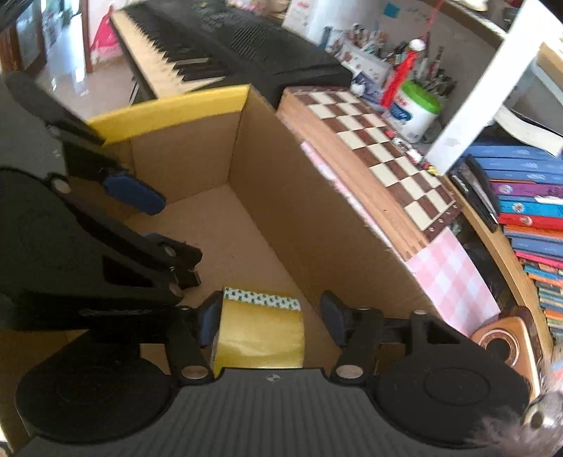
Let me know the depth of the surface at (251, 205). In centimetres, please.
24.4 cm from the camera.
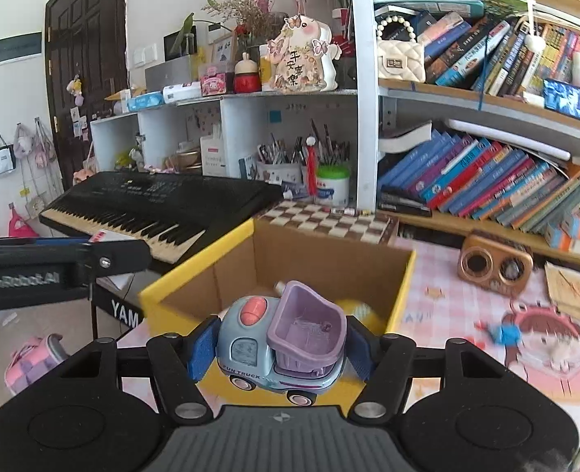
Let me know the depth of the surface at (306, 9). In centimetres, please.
70.3 cm from the camera.
